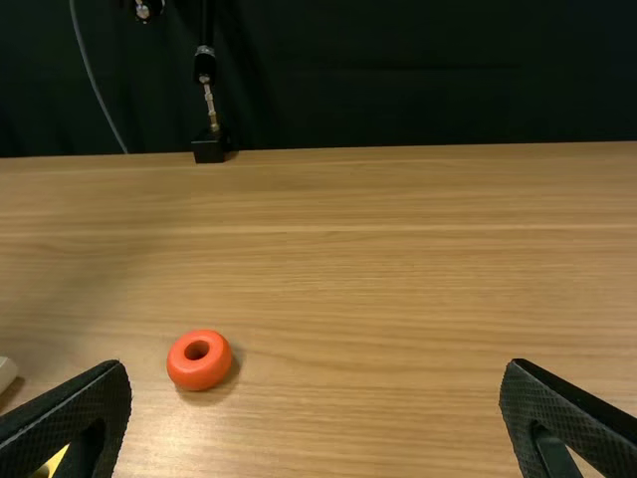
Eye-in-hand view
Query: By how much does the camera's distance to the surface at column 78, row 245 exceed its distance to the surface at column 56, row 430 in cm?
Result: around 35.4 centimetres
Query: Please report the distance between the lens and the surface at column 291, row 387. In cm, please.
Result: around 26.1 centimetres
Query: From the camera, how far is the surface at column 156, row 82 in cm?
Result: around 68.3 centimetres
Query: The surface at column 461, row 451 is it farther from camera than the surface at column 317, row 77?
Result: no
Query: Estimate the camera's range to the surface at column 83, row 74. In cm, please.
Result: around 69.1 centimetres
